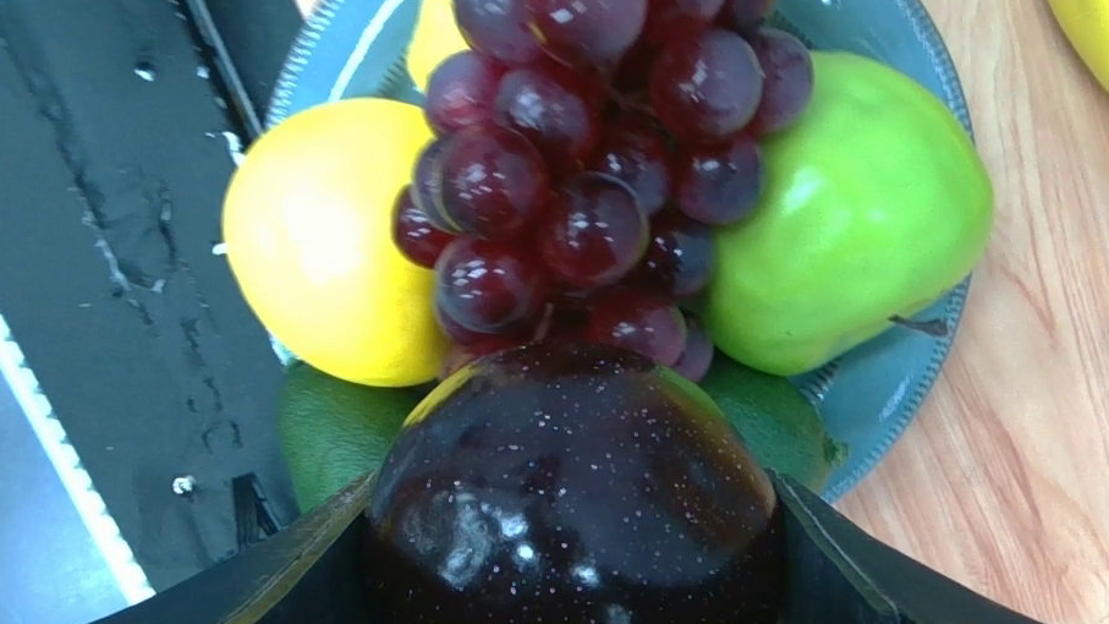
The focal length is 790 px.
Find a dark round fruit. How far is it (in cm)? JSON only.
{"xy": [570, 609], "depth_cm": 9.8}
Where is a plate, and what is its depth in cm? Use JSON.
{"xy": [900, 360], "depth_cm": 23.7}
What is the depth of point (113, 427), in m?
0.298
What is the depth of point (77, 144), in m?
0.274
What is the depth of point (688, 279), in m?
0.172
